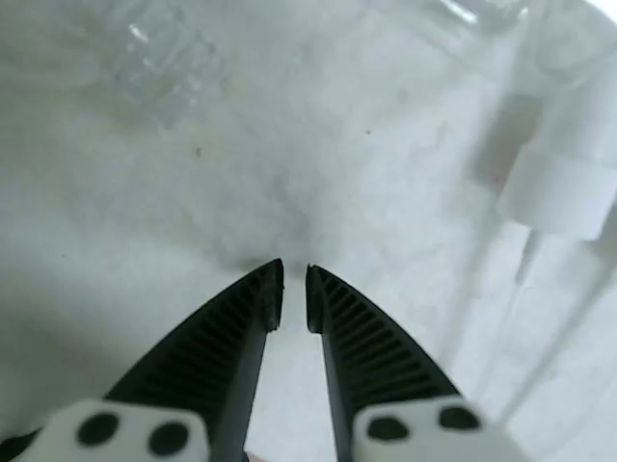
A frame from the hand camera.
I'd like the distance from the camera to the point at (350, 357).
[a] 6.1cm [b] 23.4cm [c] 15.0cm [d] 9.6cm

[d] 9.6cm

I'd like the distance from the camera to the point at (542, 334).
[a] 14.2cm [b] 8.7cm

[a] 14.2cm

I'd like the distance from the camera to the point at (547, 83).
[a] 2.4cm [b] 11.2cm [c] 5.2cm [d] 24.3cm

[b] 11.2cm

